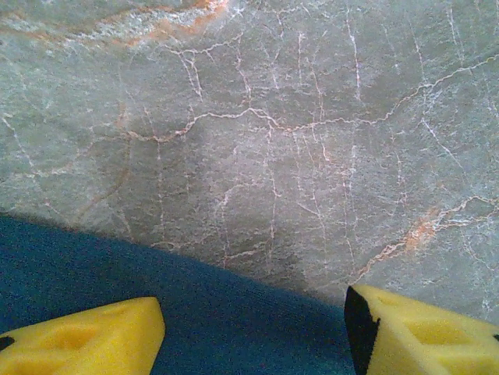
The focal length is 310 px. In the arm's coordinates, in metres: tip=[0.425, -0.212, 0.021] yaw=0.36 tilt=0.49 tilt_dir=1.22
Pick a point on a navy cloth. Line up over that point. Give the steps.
Navy cloth: at (232, 324)
Going straight down, the gripper lands at: (245, 296)
Error right in the picture ≈ -0.004 m
Error up in the picture ≈ -0.009 m
Picture right, in the arm's axes = (cos(yaw), sin(yaw)) = (cos(0.36), sin(0.36)) = (0.936, 0.352)
Picture up, in the arm's axes = (-sin(yaw), cos(yaw)) = (-0.352, 0.936)
Move = error right × picture right + error up × picture up = -0.004 × (0.936, 0.352) + (-0.009) × (-0.352, 0.936) = (-0.001, -0.010) m
New position = tip + move = (0.425, -0.212) + (-0.001, -0.010) = (0.424, -0.222) m
Length of the move = √((-0.001)² + (-0.010)²) = 0.010 m
Already lined up (within 0.02 m)? 0.010 < 0.02, so yes
